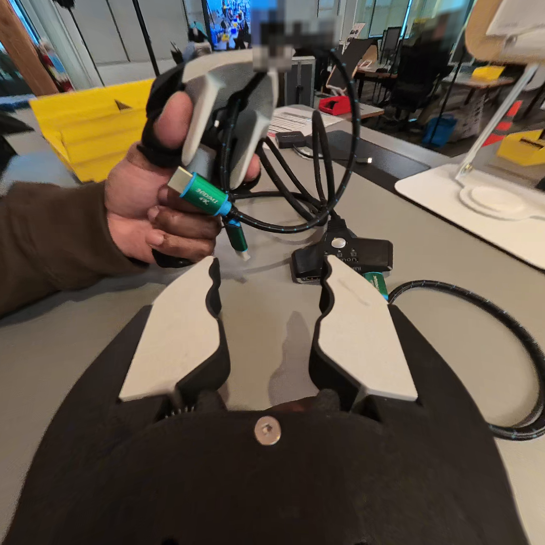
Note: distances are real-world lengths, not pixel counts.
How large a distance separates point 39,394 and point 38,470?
0.609 feet

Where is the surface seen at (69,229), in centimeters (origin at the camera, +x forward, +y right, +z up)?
(18.7, -16.6, 3.5)

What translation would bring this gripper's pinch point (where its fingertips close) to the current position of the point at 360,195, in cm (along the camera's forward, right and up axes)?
(20.8, 13.7, 11.1)

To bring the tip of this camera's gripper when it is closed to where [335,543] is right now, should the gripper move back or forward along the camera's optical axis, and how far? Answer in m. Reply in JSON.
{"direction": "back", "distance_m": 0.108}

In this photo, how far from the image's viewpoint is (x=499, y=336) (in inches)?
7.66

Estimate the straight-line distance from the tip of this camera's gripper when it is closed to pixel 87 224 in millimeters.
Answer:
160

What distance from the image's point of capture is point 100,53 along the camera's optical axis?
4.441 m

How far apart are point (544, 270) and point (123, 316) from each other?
0.432 m

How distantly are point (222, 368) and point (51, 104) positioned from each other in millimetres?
629

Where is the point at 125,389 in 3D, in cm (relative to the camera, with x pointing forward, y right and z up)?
(6.2, -4.0, -3.2)

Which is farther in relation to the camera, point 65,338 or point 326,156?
point 326,156

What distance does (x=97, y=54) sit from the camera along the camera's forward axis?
174.61 inches

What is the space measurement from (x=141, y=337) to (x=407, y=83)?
14.111ft

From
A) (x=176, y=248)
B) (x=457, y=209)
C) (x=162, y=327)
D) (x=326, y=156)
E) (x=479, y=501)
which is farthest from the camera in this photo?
(x=457, y=209)

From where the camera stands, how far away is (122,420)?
55 mm

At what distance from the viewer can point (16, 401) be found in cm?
17.0

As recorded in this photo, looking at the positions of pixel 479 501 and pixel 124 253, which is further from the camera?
pixel 124 253

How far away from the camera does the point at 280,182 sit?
9.05 inches

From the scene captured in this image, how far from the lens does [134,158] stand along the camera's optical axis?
0.170 meters

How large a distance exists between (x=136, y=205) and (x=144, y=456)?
0.184 meters

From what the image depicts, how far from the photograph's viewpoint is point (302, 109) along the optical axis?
26.60 inches

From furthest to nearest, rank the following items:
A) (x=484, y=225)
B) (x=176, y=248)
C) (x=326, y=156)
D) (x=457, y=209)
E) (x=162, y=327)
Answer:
(x=457, y=209) > (x=484, y=225) > (x=326, y=156) > (x=176, y=248) > (x=162, y=327)

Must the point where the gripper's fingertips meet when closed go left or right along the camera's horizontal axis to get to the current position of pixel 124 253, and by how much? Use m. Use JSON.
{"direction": "left", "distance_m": 0.130}

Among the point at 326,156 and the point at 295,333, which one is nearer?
the point at 295,333

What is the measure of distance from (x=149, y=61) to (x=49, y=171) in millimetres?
6619

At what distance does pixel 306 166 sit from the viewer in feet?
1.396

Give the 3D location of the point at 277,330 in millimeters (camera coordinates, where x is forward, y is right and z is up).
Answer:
(204, 4, -52)
